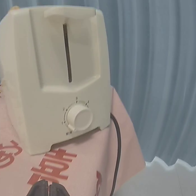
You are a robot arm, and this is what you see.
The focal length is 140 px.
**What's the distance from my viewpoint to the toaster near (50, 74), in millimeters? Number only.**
144

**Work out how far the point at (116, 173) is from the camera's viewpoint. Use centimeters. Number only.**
30.6

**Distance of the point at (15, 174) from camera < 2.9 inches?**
No

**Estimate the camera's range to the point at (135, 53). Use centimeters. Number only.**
90.1

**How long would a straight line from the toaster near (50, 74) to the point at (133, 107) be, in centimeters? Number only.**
94.1

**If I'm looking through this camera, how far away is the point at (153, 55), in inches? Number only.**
35.6

